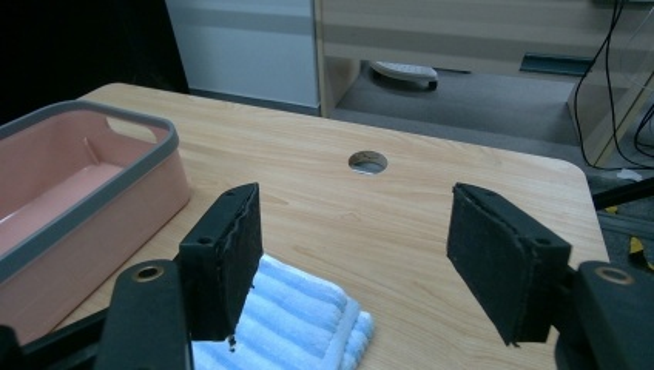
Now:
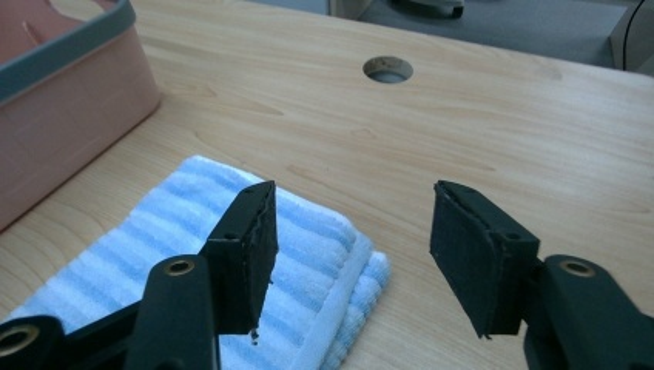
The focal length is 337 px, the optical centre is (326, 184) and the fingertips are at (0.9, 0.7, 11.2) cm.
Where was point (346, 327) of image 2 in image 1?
[343, 369]
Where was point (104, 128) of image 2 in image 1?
[150, 222]
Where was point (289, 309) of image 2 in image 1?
[301, 358]
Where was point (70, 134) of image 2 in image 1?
[129, 230]
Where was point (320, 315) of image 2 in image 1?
[323, 360]
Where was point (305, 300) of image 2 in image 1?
[312, 350]
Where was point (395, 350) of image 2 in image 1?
out of view
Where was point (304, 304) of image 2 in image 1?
[312, 353]
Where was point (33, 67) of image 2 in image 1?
[115, 187]
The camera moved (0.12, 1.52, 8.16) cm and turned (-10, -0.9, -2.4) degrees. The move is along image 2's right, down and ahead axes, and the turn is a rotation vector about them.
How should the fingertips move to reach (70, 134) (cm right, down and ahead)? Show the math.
Match in image 1: (129, 230)
Lens distortion: small
With the camera's turn undone = (129, 230) rotated by (10, 0.9, 2.4) degrees = (137, 163)
Parallax in x = 137 − 70 = 67 px
Pixels from centre = 137 − 326 = -189 px
Depth = (focal length × move right − pixels from centre × move ahead) / parallax = (337 × 0.12 − (-189) × 8.16) / 67 = (40.44 − (-1542.24)) / 67 = 1582.68 / 67 = 23.6 cm
Right of the camera ≈ -18.2 cm
Down from the camera ≈ -3.5 cm
Offset = (right, down, depth) − fingertips = (-18.2, -3.5, 23.6) − (0.9, 0.7, 11.2) = (-19.1, -4.2, 12.4) cm
Between the fingers? no
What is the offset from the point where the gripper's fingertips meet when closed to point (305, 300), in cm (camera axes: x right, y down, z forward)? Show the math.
Match in image 1: (312, 350)
Lens distortion: small, but the shift is too small to rely on once the turn is undone
Depth by eye ≈ 17.0 cm
Right of the camera = (x − centre x) × depth / focal length = (305 − 326) × 17.0 / 337 = -1.1 cm
Down from the camera = (y − centre y) × depth / focal length = (300 − 184) × 17.0 / 337 = 5.9 cm
Offset = (right, down, depth) − fingertips = (-1.1, 5.9, 17.0) − (0.9, 0.7, 11.2) = (-2.0, 5.2, 5.8) cm
Between the fingers? no
